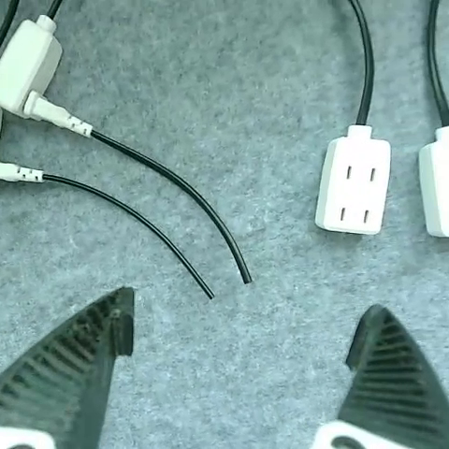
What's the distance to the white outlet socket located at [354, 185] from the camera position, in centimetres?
~22.0 cm

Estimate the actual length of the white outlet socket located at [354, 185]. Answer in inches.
~2.2 in

